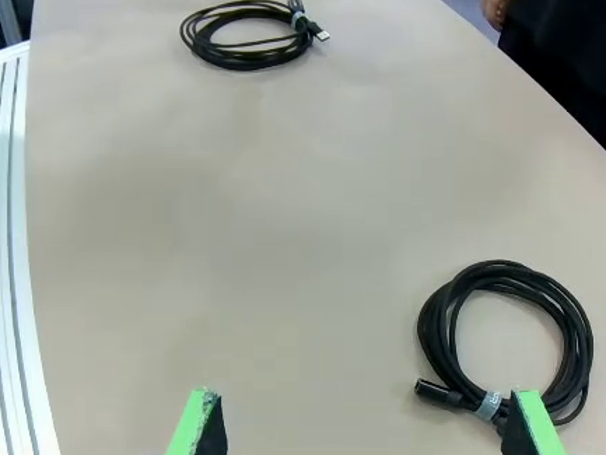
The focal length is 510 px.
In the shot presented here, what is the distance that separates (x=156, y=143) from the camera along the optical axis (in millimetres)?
476

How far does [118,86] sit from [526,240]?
45.8 cm

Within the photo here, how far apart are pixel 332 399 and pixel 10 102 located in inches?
30.36

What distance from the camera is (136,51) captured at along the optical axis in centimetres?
58.5

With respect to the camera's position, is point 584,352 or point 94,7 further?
point 94,7

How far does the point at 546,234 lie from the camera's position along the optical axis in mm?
424

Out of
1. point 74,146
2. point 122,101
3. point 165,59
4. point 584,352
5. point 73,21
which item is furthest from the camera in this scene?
point 73,21

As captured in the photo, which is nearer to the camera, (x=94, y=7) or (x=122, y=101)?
(x=122, y=101)

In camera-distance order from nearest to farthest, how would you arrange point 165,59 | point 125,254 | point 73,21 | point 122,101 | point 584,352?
point 584,352
point 125,254
point 122,101
point 165,59
point 73,21

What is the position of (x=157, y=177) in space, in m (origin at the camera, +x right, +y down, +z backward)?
(-0.132, -0.047, -0.446)

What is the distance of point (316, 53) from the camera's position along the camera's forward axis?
1.923 ft

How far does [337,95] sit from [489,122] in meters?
0.167

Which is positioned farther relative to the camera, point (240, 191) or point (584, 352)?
point (240, 191)

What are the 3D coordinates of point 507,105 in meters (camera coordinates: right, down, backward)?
(0.234, -0.146, -0.547)

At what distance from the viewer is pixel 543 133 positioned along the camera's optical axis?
51.9 centimetres

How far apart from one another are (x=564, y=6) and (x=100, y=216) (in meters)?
0.752

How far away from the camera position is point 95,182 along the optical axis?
441 millimetres

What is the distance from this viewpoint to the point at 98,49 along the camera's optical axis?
1.940 ft

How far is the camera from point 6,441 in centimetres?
41.9

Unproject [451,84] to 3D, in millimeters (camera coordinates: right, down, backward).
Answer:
(170, -170, -562)

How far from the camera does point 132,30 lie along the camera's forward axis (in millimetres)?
620

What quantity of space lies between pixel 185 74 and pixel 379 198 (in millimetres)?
273

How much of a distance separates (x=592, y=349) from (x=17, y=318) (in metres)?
0.574
